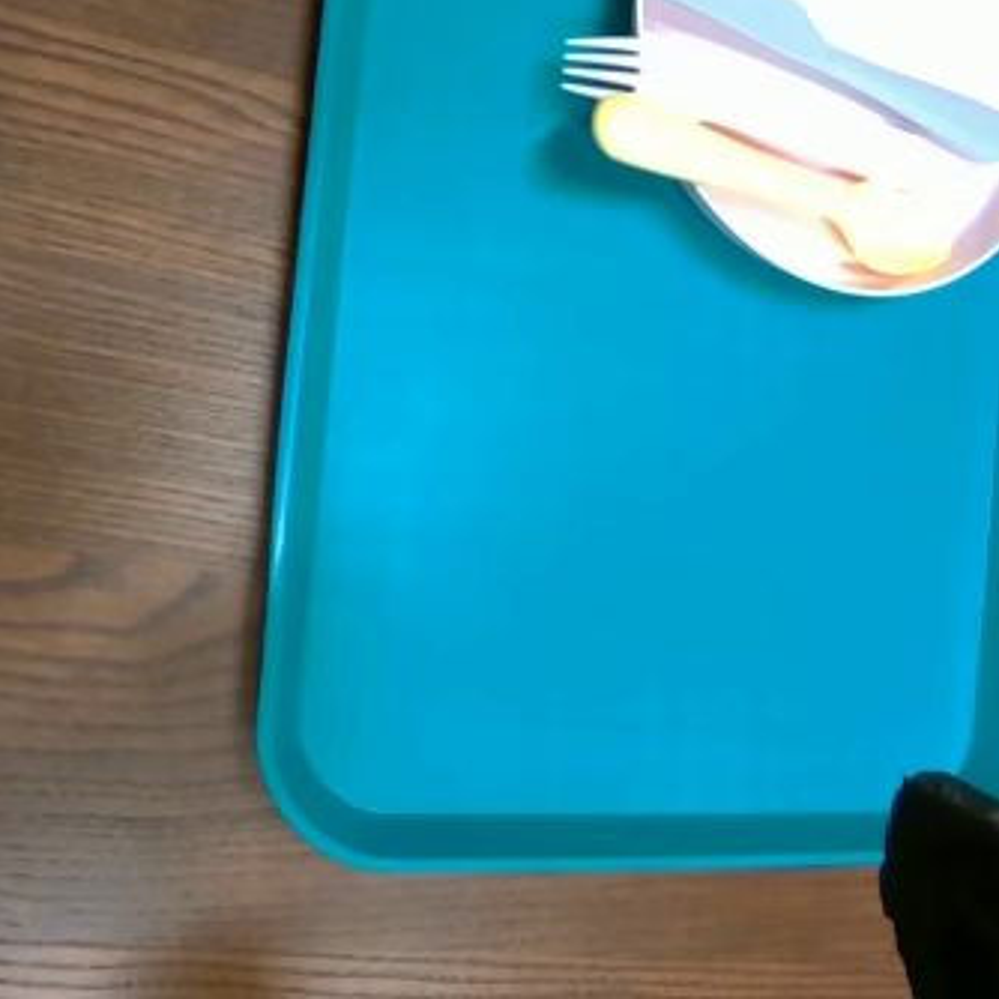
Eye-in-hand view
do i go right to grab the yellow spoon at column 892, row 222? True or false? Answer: true
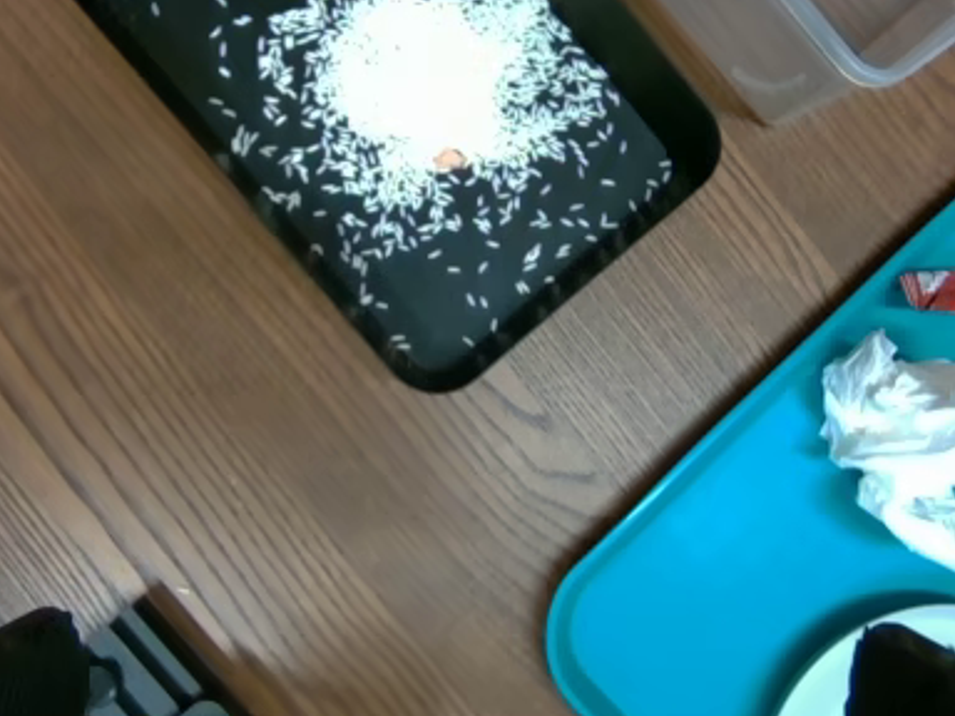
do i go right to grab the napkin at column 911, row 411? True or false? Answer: true
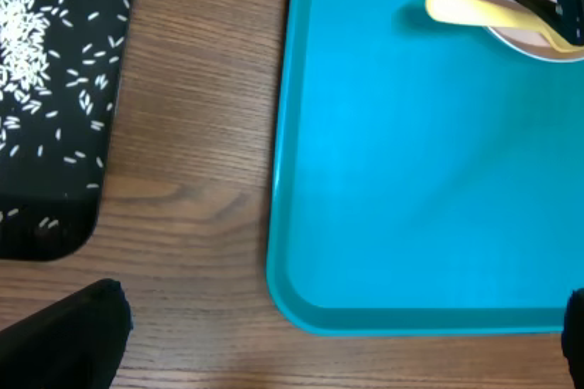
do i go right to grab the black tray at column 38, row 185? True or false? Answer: false
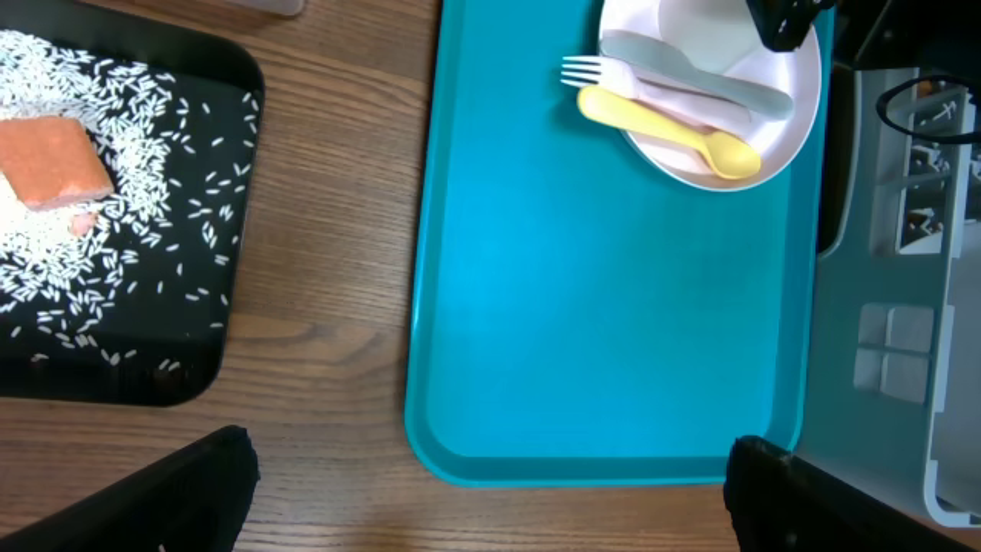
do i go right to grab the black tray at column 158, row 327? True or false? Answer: false
